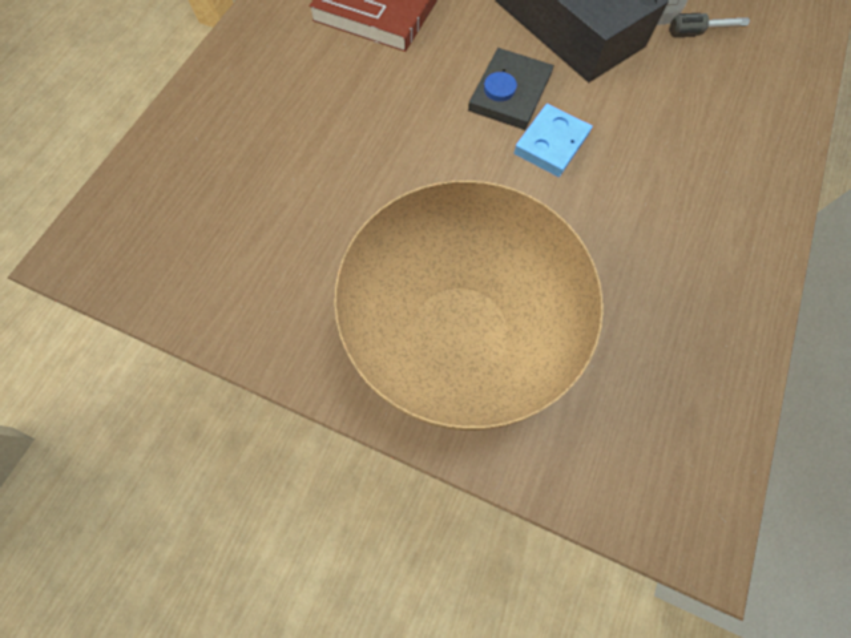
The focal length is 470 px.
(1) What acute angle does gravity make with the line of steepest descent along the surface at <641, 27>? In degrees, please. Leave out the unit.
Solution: 1
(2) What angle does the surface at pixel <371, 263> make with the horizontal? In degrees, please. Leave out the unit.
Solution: 68
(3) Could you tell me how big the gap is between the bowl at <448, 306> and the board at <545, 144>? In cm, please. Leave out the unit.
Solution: 12
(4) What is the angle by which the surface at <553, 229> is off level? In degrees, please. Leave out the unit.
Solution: 86
